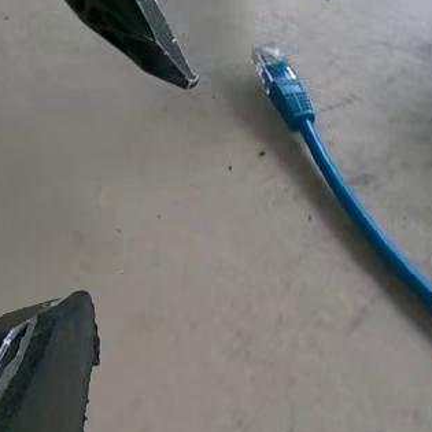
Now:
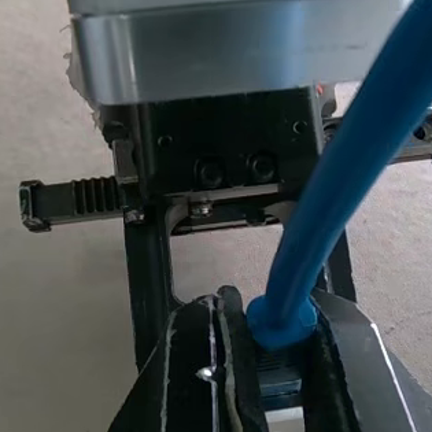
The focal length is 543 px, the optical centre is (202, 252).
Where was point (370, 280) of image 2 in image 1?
[310, 40]
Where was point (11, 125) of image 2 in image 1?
[15, 9]
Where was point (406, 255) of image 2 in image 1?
[330, 21]
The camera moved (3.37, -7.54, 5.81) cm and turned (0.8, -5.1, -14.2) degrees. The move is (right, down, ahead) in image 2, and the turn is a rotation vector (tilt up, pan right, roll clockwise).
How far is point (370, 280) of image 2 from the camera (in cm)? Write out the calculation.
Same point in image 1: (310, 40)
Lens distortion: small
Without the rotation = (310, 40) rotated by (-0.8, 5.1, 14.2) degrees = (409, 83)
Parallax in y = 83 - 280 = -197 px
Pixels from centre = 83 - 252 = -169 px
Depth = (focal length * move down - pixels from centre * move ahead) / parallax = (543 * (-7.54) - (-169) * 5.81) / (-197) = (-4094.22 - (-981.89)) / (-197) = -3112.33 / (-197) = 15.8 cm
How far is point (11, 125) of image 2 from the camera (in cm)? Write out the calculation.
Same point in image 1: (15, 9)
Lens distortion: small
Without the rotation = (15, 9) rotated by (-0.8, 5.1, 14.2) degrees = (130, -8)
Parallax in y = -8 - 125 = -133 px
Pixels from centre = -8 - 252 = -260 px
Depth = (focal length * move down - pixels from centre * move ahead) / parallax = (543 * (-7.54) - (-260) * 5.81) / (-133) = (-4094.22 - (-1510.6)) / (-133) = -2583.62 / (-133) = 19.4 cm
